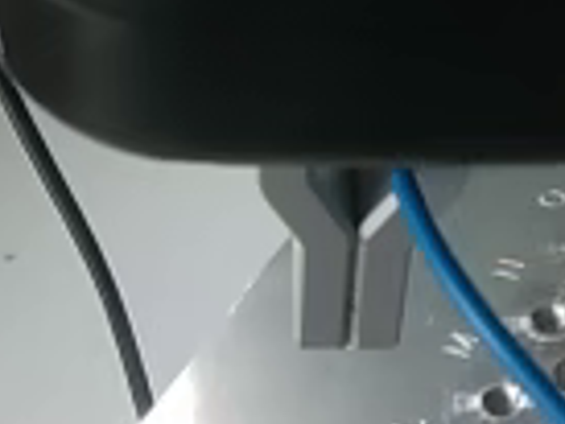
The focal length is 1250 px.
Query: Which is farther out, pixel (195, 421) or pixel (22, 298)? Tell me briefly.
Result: For pixel (195, 421) versus pixel (22, 298), the deeper object is pixel (22, 298).
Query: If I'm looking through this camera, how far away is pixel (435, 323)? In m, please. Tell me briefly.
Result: Pixel (435, 323) has a depth from the camera of 0.23 m.
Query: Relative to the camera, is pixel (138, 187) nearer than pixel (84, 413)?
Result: Nope.
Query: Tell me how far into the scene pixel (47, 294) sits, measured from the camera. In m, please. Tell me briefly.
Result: Pixel (47, 294) has a depth from the camera of 1.36 m.
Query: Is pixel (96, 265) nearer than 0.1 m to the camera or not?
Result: Nope.
